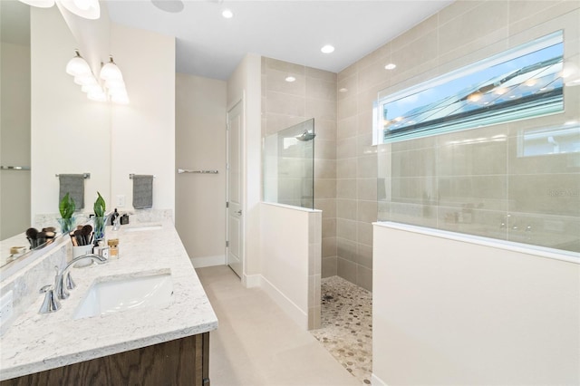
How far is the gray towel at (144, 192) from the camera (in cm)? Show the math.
Edges: (142, 174), (142, 209)
True span ~ 34.0 cm
Span in the image = 209 - 174 = 35 px
Focal length ~ 260 px
Depth = focal length * true span / span in the image = 260 * 34.0 / 35 = 252.6 cm
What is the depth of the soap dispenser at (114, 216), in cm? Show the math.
Edges: (117, 209), (110, 224)
True span ~ 13.7 cm
Span in the image = sqrt((117 - 110)**2 + (224 - 209)**2) = 17 px
Depth = focal length * true span / span in the image = 260 * 13.7 / 17 = 209.5 cm
